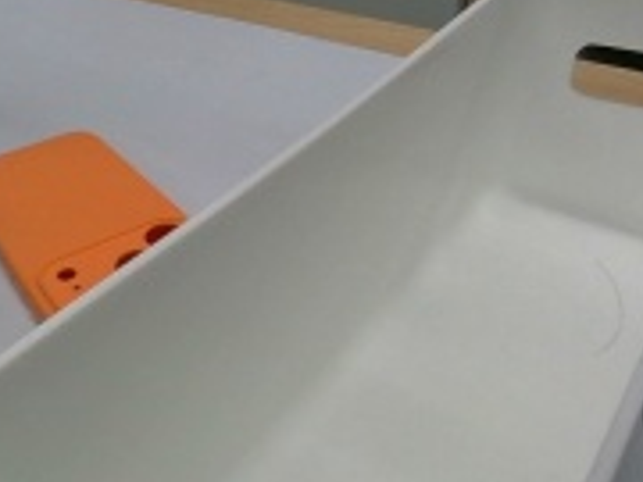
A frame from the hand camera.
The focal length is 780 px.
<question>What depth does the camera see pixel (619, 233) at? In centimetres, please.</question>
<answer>32.8</answer>
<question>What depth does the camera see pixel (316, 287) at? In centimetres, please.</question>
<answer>23.8</answer>
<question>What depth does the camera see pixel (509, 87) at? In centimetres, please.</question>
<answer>31.9</answer>
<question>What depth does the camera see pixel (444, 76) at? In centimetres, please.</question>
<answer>27.2</answer>
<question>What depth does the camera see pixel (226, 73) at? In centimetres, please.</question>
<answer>47.0</answer>
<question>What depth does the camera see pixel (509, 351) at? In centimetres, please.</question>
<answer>27.6</answer>
